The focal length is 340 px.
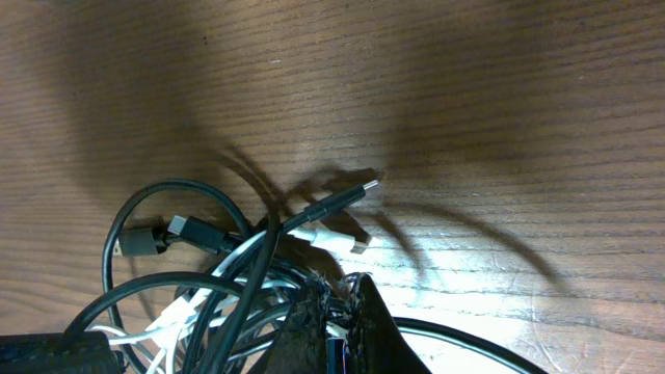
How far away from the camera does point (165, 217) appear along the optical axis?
17.9cm

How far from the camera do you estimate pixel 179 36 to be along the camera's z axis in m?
0.162

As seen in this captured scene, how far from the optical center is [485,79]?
0.407 feet

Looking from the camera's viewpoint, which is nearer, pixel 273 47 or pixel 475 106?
pixel 475 106

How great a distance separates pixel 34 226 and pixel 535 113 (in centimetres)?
28.3

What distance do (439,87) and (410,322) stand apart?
8.9 centimetres

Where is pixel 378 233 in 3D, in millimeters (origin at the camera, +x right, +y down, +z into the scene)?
(21, 20, 144)

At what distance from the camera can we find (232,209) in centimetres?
15.9

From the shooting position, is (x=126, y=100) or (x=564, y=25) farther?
(x=126, y=100)

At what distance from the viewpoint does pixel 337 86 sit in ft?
0.464

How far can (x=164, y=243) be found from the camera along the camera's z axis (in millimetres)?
178

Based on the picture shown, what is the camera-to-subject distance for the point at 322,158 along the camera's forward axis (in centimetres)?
14.7

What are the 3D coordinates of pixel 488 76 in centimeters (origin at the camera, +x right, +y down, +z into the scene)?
(5.9, -4.0, 12.4)

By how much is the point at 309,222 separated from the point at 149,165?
0.094 meters

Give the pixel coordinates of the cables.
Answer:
[222, 285]

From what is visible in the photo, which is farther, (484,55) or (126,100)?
(126,100)

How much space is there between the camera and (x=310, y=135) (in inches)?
5.82

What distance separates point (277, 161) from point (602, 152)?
12.4cm
